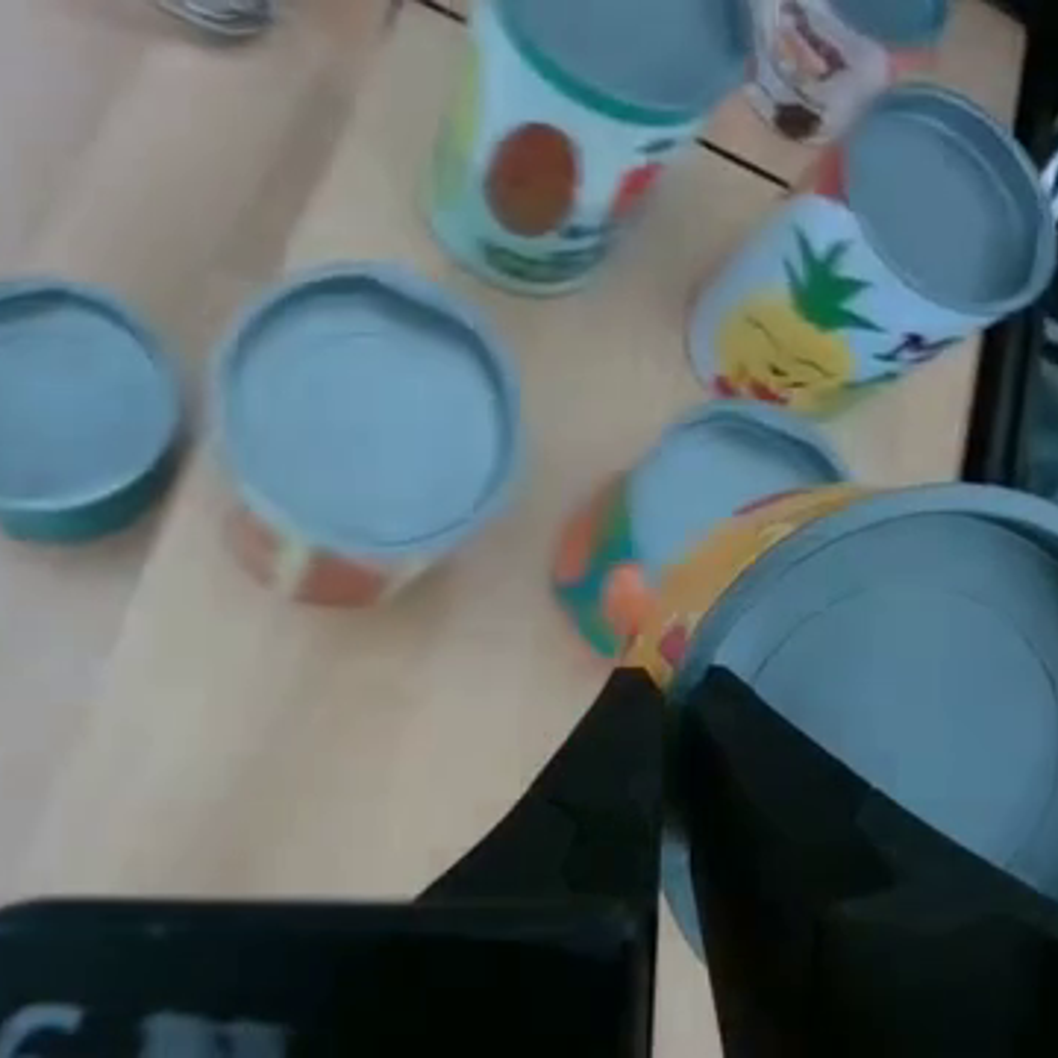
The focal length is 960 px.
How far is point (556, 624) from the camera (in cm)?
25.7
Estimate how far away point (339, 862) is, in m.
0.222
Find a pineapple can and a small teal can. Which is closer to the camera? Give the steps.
Pineapple can: pixel (903, 254), depth ≈ 22.4 cm
Small teal can: pixel (42, 392), depth ≈ 24.6 cm
Comparison: 22.4 < 24.6
Closer to the camera: pineapple can
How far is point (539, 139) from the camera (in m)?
0.221
